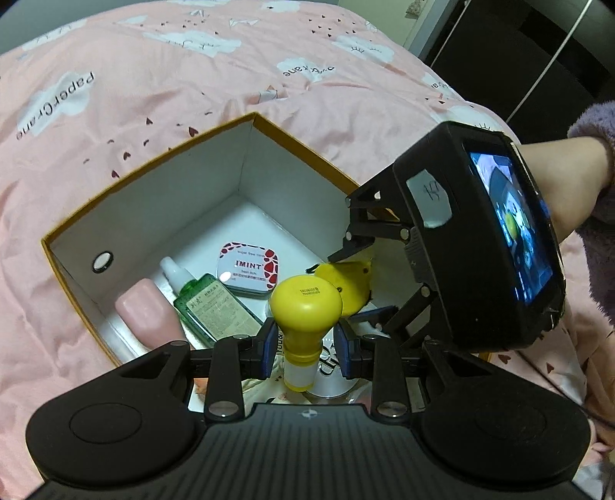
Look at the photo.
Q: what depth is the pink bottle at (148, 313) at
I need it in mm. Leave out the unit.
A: 191
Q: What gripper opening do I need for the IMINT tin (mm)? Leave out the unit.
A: 60
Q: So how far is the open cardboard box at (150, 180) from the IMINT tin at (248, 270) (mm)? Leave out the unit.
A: 123
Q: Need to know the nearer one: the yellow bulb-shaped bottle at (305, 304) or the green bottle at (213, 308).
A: yellow bulb-shaped bottle
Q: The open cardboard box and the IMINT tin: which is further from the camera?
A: IMINT tin
